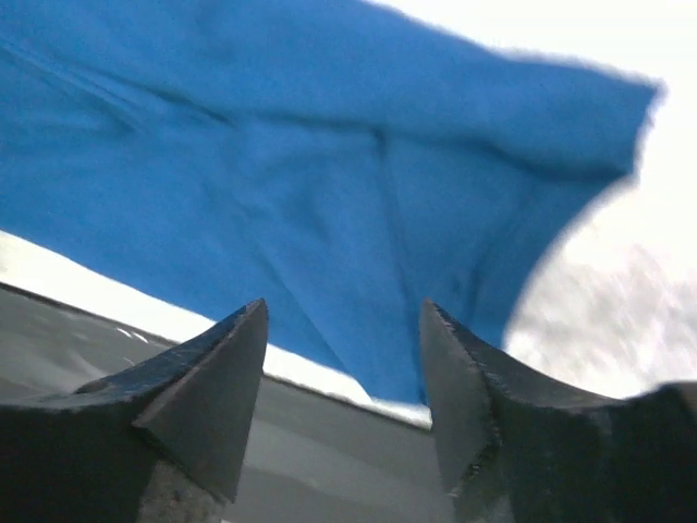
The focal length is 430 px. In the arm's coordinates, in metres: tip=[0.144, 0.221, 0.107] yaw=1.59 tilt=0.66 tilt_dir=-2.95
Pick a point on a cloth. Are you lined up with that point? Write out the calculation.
Cloth: pixel (338, 160)
Spot straight below the gripper: (372, 254)
Offset right in the image ≈ -0.018 m
Offset up in the image ≈ 0.050 m
Image right, in the arm's axes = (cos(yaw), sin(yaw)) = (cos(1.59), sin(1.59)) = (-0.019, 1.000)
Image up, in the arm's axes = (-sin(yaw), cos(yaw)) = (-1.000, -0.019)
Move = offset right × image right + offset up × image up = -0.018 × (-0.019, 1.000) + 0.050 × (-1.000, -0.019) = (-0.050, -0.019) m
New position = tip + move = (0.144, 0.221) + (-0.050, -0.019) = (0.094, 0.202) m
Distance to move = √((-0.050)² + (-0.019)²) = 0.053 m
Lined up (within 0.02 m)? 0.053 ≥ 0.02, so no
